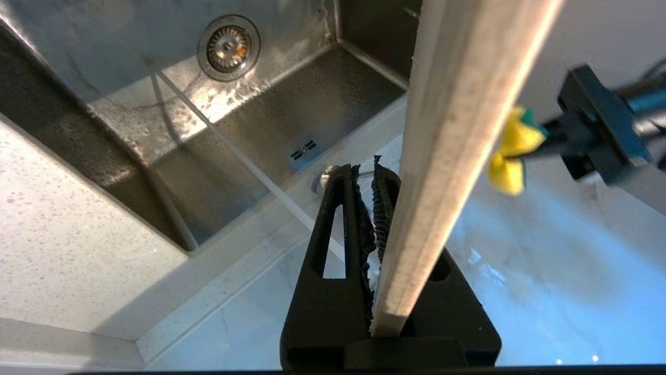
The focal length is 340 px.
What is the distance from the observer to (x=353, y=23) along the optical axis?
0.66 m

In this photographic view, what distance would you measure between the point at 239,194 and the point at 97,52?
0.27 meters

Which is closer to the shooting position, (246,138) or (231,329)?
(231,329)

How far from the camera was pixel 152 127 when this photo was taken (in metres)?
0.56

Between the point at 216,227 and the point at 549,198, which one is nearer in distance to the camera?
the point at 216,227

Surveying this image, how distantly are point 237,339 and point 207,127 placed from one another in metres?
0.38

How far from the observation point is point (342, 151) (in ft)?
1.96

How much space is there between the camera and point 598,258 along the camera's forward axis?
0.56 meters

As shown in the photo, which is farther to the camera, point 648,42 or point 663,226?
point 663,226

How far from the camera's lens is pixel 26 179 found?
27.5 cm

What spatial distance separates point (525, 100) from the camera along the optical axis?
2.194 ft

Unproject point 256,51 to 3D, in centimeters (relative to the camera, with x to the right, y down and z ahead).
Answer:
(-13.8, -24.8, 60.7)

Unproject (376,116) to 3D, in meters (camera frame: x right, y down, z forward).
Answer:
(0.080, -0.133, 0.623)

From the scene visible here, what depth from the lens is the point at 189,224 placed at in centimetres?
53.7

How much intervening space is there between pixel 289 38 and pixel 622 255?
2.285ft

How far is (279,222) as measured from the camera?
59.9 centimetres

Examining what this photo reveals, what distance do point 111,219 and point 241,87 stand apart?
359mm

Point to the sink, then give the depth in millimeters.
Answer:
[250, 120], 635 millimeters
